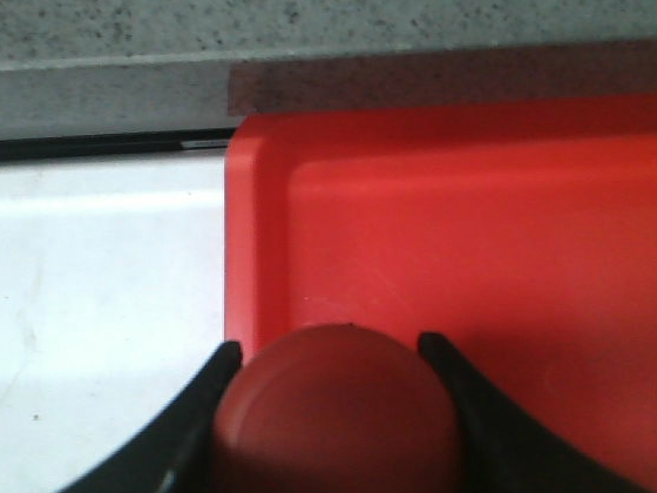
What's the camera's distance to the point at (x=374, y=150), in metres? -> Maybe 0.263 metres.
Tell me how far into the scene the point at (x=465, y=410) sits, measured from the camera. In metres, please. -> Close to 0.087 metres.
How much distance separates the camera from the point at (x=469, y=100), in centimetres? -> Its depth is about 22.3 centimetres.
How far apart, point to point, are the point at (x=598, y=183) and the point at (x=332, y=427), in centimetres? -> Estimated: 22.7 centimetres.
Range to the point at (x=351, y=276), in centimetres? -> Maybe 25.6 centimetres.
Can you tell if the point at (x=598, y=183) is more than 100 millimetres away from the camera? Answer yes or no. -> Yes.
